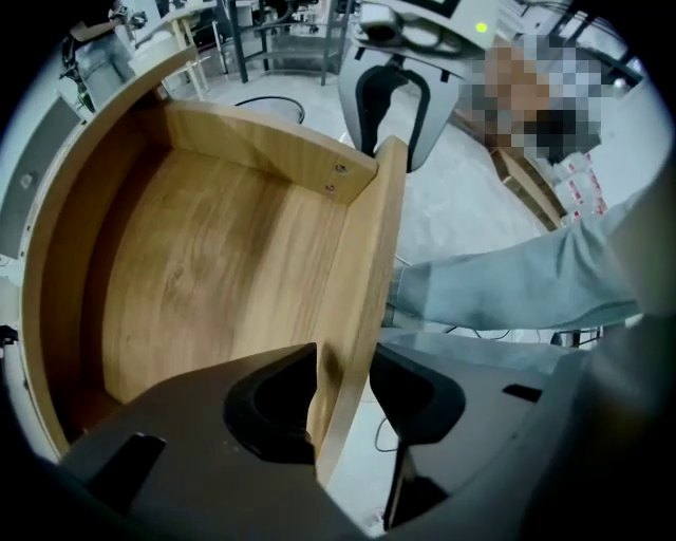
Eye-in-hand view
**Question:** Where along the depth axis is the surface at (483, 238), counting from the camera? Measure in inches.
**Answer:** 23 in

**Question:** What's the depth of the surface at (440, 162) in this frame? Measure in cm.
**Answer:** 66 cm

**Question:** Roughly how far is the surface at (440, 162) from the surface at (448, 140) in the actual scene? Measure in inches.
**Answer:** 13 in

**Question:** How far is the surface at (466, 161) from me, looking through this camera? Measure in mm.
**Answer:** 719 mm

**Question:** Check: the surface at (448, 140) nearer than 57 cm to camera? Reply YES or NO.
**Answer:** NO

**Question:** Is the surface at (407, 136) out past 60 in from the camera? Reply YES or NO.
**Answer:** NO

